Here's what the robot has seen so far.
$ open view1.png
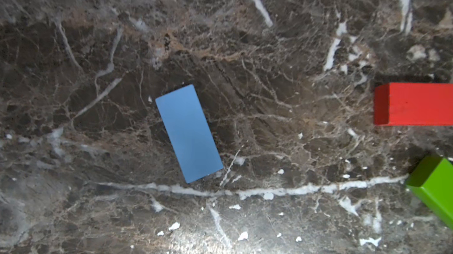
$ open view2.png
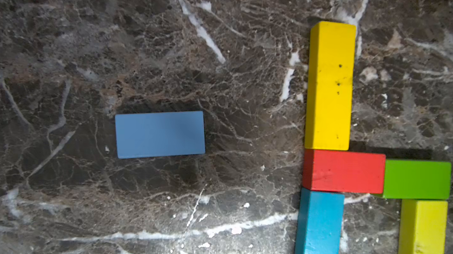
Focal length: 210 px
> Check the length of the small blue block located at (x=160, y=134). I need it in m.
Lengthwise, the small blue block located at (x=160, y=134) comes in at around 0.06m.
